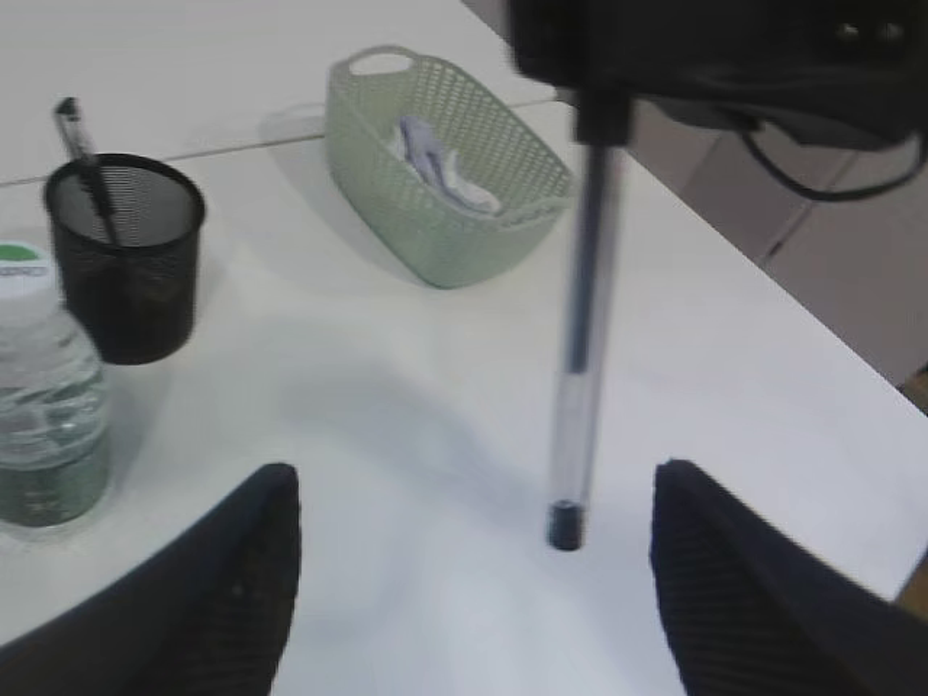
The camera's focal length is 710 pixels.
I need to know whether the bottle is less than 50 cm from the hand's fingertips. True or false? -> true
